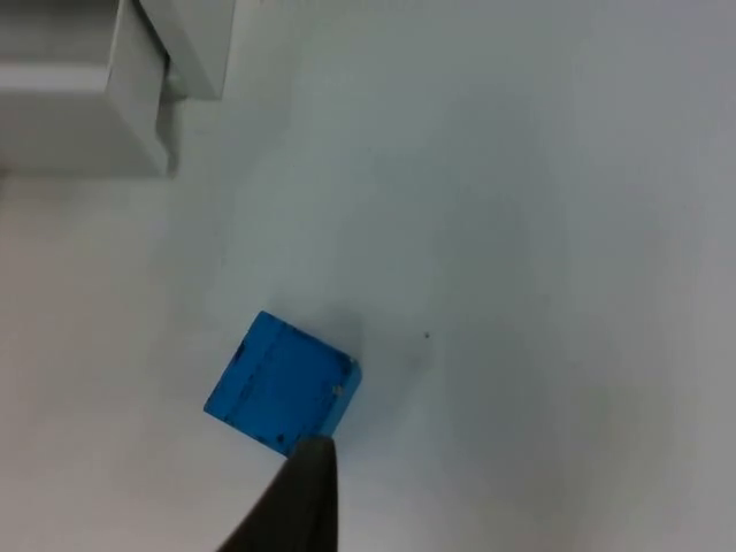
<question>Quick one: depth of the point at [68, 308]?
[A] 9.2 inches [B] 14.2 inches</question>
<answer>[B] 14.2 inches</answer>
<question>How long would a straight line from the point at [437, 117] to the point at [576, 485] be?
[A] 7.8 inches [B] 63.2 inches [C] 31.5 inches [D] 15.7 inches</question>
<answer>[A] 7.8 inches</answer>
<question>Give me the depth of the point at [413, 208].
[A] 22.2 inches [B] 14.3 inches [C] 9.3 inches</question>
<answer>[B] 14.3 inches</answer>
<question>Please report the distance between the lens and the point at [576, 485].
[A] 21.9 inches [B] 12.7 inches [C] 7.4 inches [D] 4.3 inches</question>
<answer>[B] 12.7 inches</answer>
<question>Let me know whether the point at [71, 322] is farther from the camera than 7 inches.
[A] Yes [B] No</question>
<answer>[A] Yes</answer>
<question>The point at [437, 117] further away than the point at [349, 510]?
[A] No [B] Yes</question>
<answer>[B] Yes</answer>
